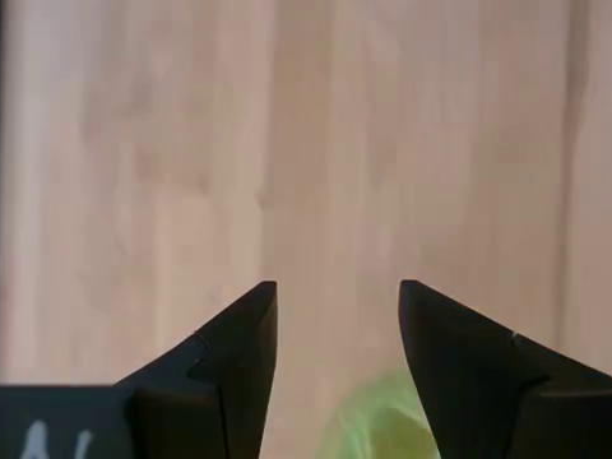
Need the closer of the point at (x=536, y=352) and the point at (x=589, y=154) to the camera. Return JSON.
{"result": "point at (x=536, y=352)"}
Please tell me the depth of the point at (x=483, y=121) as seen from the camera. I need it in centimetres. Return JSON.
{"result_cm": 25.1}
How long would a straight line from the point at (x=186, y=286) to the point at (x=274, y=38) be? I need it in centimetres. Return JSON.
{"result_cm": 19.8}
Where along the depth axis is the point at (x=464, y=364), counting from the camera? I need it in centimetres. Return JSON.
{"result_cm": 7.3}
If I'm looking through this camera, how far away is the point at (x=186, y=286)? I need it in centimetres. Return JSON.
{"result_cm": 32.2}
